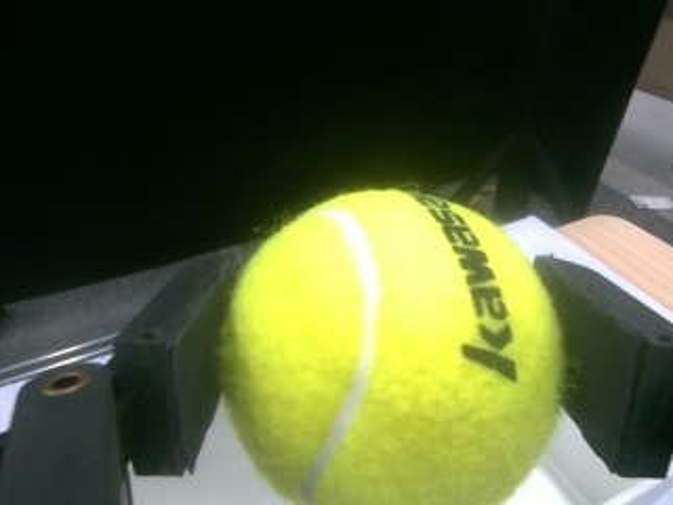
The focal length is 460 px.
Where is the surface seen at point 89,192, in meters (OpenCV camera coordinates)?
(-0.558, -0.136, 1.035)

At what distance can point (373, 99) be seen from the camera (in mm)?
1133

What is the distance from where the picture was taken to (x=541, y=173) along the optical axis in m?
1.322

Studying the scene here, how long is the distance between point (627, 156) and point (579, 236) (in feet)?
5.993

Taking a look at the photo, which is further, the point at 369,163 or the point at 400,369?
the point at 369,163

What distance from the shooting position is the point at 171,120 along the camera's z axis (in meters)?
0.997

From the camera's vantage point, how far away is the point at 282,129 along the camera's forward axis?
1.104 metres

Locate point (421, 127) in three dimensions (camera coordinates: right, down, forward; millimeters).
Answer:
(232, -340, 1239)

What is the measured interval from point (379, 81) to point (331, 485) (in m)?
1.137

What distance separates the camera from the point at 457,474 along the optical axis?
6.5cm

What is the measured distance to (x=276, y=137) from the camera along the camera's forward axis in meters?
1.112

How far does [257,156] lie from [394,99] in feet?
1.223

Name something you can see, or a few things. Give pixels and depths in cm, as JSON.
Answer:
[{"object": "yellow-green tennis ball", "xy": [392, 348], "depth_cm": 6.2}]

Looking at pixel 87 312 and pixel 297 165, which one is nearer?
pixel 297 165

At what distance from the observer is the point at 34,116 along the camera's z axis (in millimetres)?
900

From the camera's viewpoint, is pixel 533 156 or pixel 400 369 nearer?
pixel 400 369

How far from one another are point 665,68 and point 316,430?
6.135ft

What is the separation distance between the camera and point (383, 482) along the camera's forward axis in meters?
0.064
